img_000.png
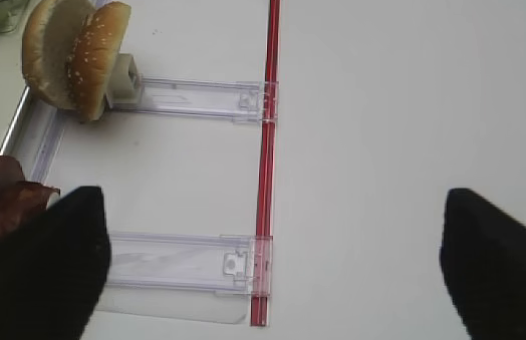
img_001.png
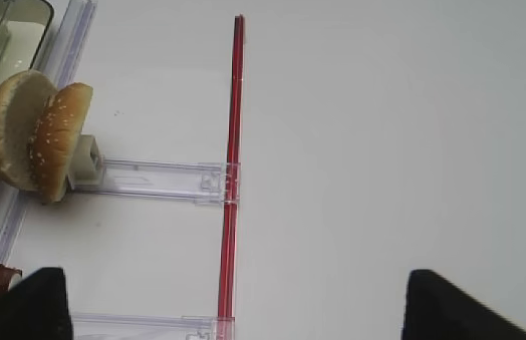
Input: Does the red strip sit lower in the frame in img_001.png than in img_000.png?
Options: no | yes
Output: yes
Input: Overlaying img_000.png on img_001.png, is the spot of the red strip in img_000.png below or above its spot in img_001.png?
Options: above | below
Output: above
